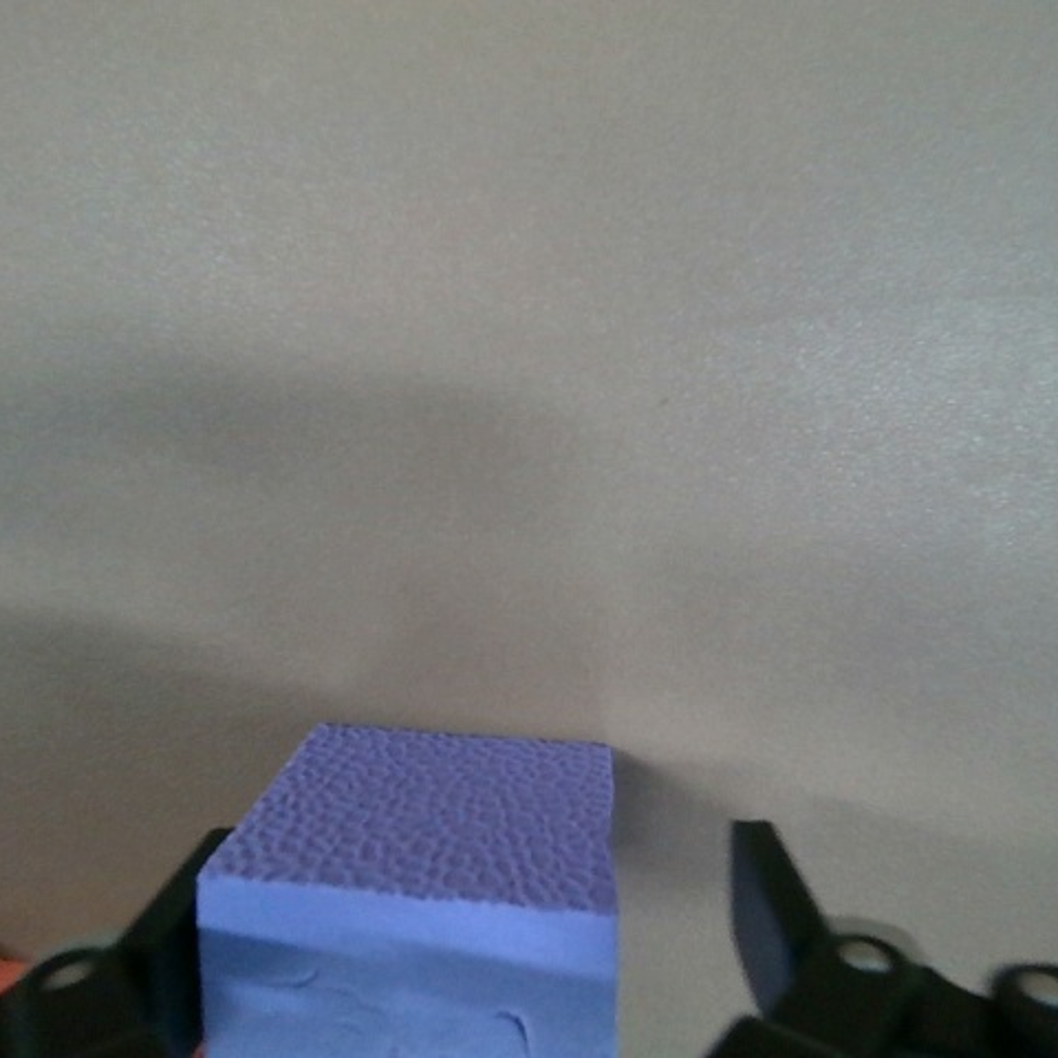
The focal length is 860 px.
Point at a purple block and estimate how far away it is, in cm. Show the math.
Pixel: (408, 898)
Edges: (199, 891), (613, 891)
Size in pixels = 613 − 199 = 414 px
Real size ≈ 5.7 cm
Depth = focal length × real size ÷ size in pixels = 860 × 5.7 ÷ 414 = 11.8 cm
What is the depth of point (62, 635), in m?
0.172
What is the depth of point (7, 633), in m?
0.173
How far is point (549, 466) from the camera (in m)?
0.165
